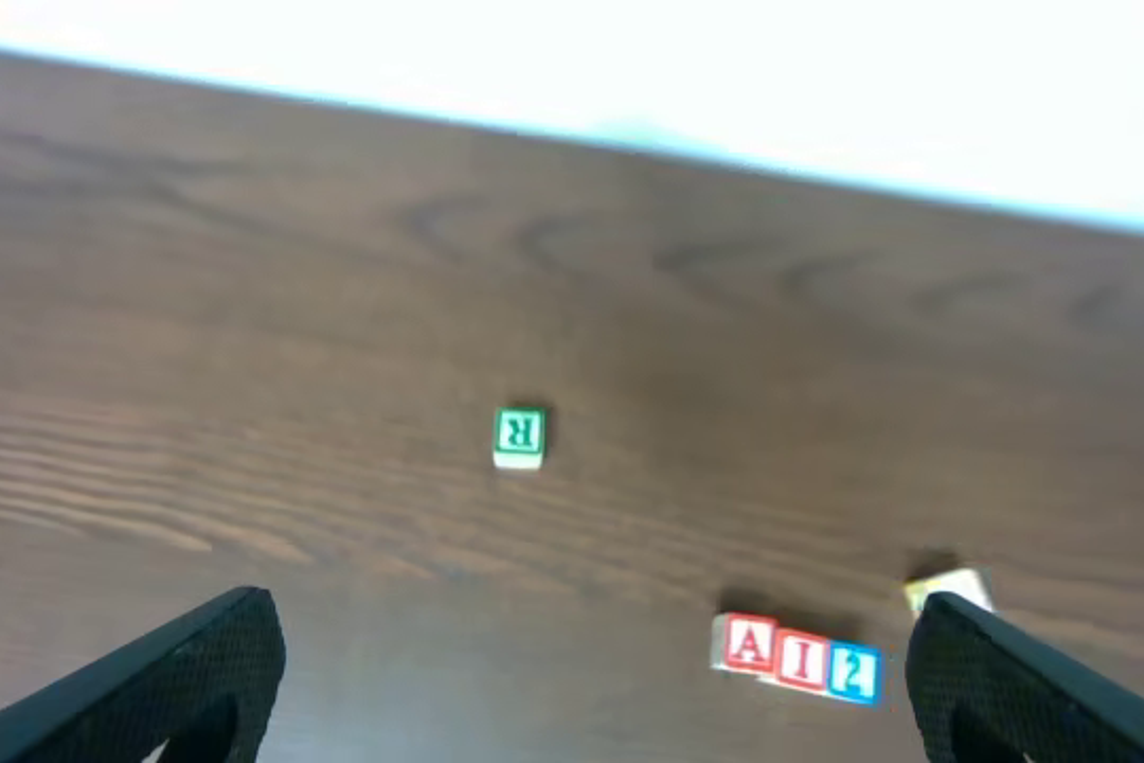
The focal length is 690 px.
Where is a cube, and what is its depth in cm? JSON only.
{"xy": [522, 422], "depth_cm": 43.0}
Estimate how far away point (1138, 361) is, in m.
0.533
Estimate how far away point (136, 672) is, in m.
0.068
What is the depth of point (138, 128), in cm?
51.8
